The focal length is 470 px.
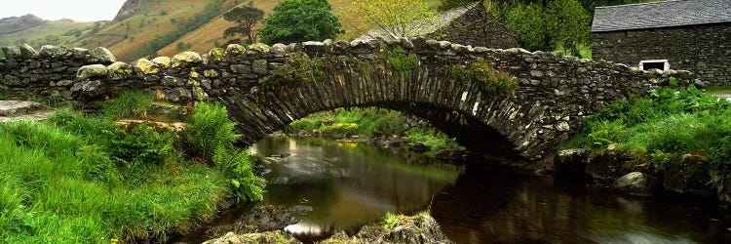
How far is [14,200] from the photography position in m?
4.30

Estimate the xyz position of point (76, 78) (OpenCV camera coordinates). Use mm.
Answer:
(-4718, -708, 7742)

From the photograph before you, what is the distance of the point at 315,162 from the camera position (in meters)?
16.4

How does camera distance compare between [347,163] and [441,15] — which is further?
[441,15]

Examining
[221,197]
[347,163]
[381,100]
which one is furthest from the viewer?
[347,163]

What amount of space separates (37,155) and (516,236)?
6578mm

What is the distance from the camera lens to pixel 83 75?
754cm

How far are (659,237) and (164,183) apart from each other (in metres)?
7.57

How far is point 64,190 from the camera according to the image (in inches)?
203

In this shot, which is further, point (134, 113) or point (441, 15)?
point (441, 15)

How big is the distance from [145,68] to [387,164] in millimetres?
9285

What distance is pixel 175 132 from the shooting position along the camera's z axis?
745 centimetres

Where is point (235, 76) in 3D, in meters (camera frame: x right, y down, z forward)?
(-2.40, -0.83, 8.73)

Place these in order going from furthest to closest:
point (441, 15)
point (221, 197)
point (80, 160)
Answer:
point (441, 15)
point (221, 197)
point (80, 160)

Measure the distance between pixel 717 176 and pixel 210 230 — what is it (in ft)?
28.6

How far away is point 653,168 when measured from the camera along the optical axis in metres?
10.1

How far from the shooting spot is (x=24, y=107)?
7.97 meters

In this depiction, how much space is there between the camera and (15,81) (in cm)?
891

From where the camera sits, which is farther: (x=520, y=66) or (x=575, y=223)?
(x=520, y=66)

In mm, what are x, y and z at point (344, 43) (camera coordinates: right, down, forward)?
(-427, -1599, 9664)

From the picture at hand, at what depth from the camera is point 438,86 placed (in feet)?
35.5

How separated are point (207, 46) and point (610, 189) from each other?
6563 cm

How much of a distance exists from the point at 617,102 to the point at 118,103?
11922 millimetres
